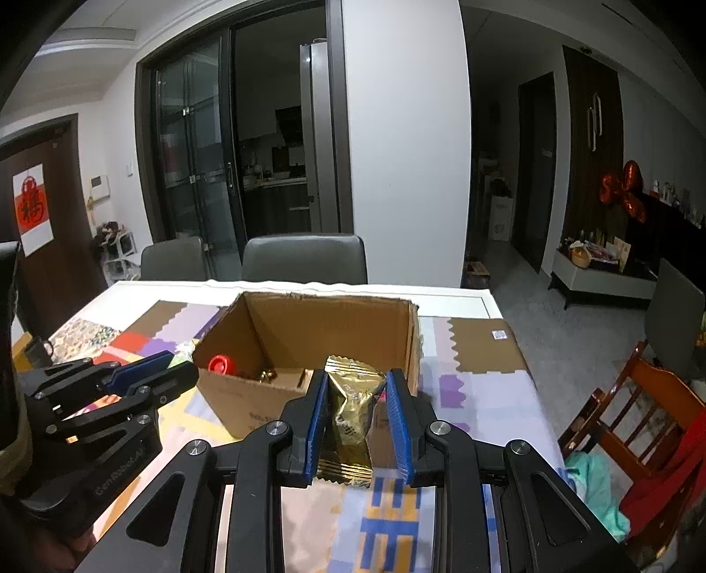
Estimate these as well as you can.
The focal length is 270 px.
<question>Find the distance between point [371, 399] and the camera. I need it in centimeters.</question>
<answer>Estimated at 11.1 cm.</answer>
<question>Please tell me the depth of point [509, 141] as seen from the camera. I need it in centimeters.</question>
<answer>I'd say 263.8 cm.</answer>
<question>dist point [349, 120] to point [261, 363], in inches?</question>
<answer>I'd say 47.1 in.</answer>
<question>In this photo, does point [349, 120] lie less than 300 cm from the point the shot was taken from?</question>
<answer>Yes.</answer>
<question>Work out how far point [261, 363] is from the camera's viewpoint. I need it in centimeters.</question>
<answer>It's 40.5 cm away.</answer>
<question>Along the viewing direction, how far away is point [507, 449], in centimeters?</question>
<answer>6.1 cm from the camera.</answer>
